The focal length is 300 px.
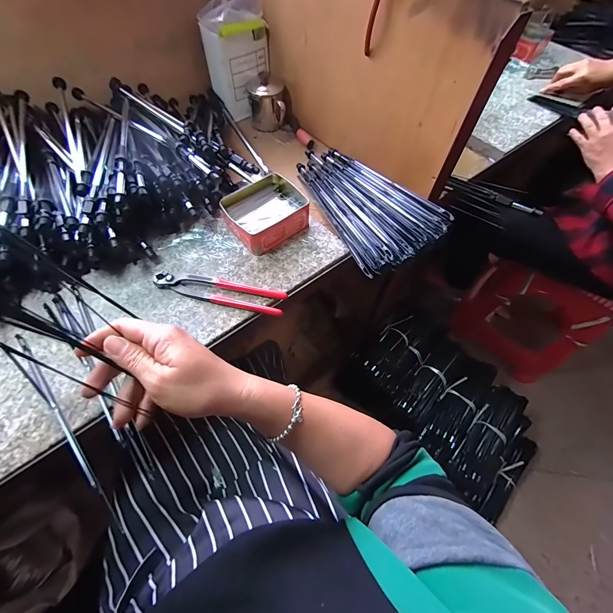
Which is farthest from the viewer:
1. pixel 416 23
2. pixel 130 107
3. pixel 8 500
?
pixel 8 500

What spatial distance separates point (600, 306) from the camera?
82.7cm

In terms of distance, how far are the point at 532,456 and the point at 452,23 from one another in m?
1.229

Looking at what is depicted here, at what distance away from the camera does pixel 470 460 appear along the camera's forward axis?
87.6 cm

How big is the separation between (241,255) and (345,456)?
342 millimetres

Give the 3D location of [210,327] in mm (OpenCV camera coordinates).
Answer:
(-137, 30, 432)

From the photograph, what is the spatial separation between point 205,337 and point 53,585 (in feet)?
2.405

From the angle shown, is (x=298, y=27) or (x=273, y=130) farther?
(x=273, y=130)

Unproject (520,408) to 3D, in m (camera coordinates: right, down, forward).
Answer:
(0.674, 0.322, 0.946)

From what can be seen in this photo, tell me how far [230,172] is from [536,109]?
764mm

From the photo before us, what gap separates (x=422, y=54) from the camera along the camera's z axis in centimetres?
42.9

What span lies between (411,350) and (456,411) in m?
0.226

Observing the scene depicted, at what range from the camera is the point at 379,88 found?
1.685 feet

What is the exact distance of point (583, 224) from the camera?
73.9cm

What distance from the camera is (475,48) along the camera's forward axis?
0.375 m

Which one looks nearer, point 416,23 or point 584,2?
point 416,23

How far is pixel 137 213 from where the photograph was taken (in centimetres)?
47.2

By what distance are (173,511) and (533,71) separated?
4.273 ft

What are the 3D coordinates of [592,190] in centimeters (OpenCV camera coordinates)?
(64.4, -26.1, 67.6)

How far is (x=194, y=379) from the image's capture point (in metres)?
0.234

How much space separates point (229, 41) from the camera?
600 mm

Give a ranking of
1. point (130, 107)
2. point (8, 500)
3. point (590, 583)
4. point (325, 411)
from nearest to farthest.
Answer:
point (325, 411), point (130, 107), point (8, 500), point (590, 583)

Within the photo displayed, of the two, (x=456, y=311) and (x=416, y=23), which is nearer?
(x=416, y=23)
